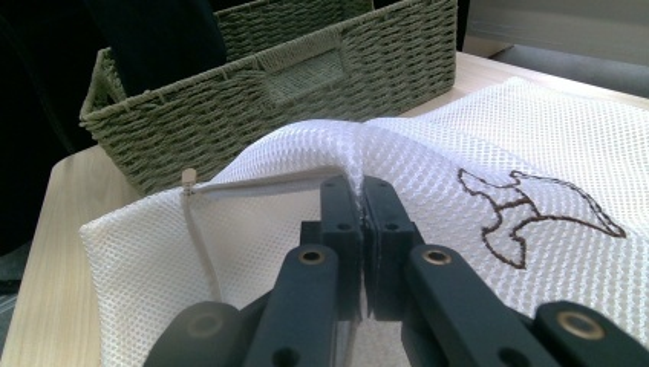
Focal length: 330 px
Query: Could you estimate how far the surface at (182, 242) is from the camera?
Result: About 17.0cm
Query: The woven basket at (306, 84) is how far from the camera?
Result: About 32.8cm
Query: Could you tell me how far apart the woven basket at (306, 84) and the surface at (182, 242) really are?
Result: About 21.0cm
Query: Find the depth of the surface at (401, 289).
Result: About 8.0cm
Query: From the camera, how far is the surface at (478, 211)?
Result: About 17.2cm
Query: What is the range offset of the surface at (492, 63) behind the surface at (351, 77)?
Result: About 9.8cm
